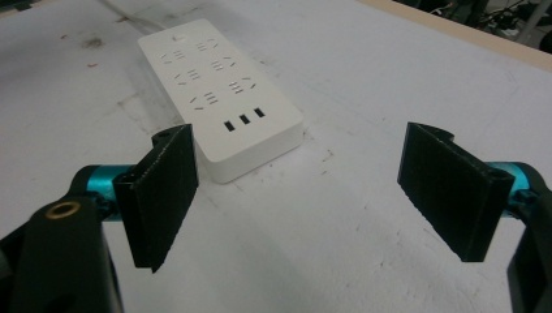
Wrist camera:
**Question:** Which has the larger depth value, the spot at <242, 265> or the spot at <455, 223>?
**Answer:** spot at <242, 265>

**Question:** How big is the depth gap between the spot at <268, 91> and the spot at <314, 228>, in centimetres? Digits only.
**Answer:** 5.0

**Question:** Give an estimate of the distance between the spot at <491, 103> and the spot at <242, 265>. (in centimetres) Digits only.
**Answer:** 28.1

